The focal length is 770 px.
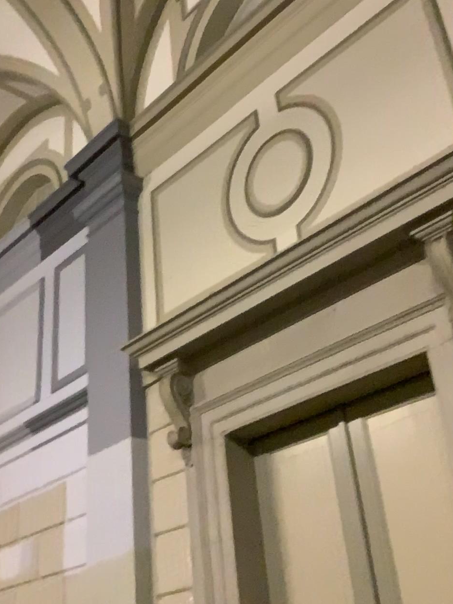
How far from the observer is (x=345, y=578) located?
4235mm

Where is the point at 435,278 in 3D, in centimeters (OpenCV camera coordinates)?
(104, -12, 387)

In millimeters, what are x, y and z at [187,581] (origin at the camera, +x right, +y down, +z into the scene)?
(-241, 1679, 4782)

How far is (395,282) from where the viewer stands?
4.08m

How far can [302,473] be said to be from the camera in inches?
183

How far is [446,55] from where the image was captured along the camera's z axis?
13.7ft

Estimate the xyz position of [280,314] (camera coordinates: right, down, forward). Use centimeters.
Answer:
(32, 7, 465)

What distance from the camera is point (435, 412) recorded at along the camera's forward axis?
13.3 feet

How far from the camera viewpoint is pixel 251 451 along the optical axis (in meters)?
4.97

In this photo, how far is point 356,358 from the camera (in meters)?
4.22

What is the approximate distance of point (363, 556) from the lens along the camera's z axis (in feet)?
13.7

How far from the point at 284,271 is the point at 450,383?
3.68 feet

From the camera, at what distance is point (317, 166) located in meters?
4.83

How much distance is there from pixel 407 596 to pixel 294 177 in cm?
251
